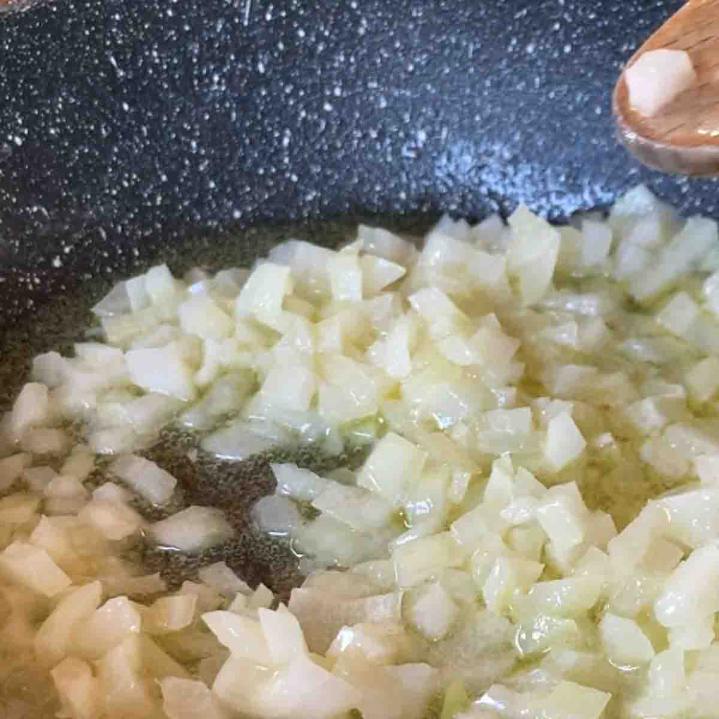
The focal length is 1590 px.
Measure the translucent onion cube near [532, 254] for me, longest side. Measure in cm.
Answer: 1.4 centimetres
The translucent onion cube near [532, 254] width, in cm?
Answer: 0.8 centimetres
